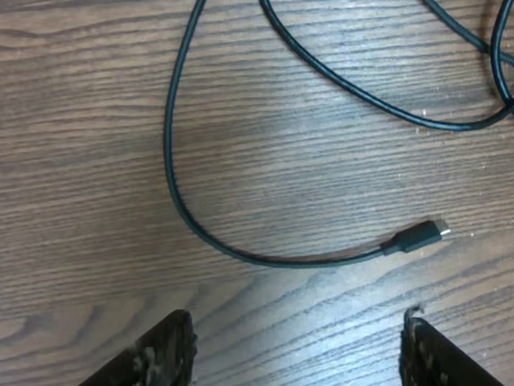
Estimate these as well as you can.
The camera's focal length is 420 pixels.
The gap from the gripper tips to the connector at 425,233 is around 6.7in.
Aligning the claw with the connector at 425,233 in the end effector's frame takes 2.8in to the right and 2.5in down.
